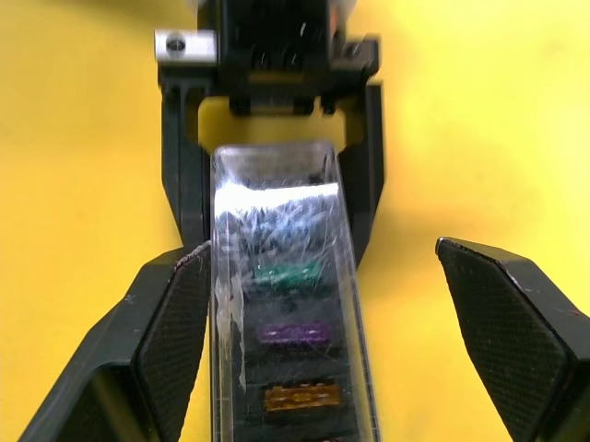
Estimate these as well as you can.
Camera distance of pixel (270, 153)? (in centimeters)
11.9
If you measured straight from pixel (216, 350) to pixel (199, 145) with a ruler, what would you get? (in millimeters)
67
